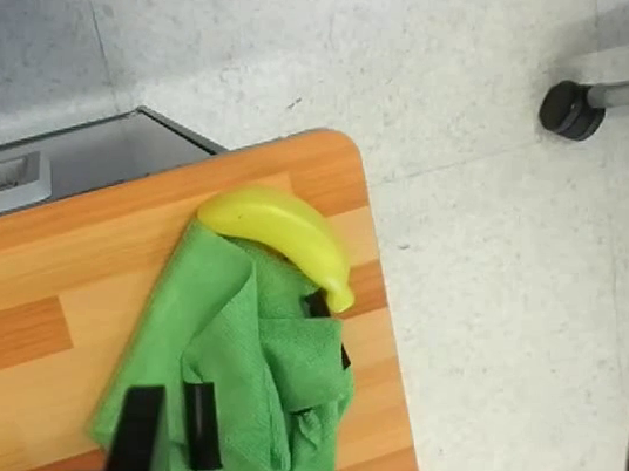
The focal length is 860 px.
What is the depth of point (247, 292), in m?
0.454
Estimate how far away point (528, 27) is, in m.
1.058
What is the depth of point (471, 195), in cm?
110.9
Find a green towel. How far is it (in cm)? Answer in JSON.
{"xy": [230, 334], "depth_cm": 46.2}
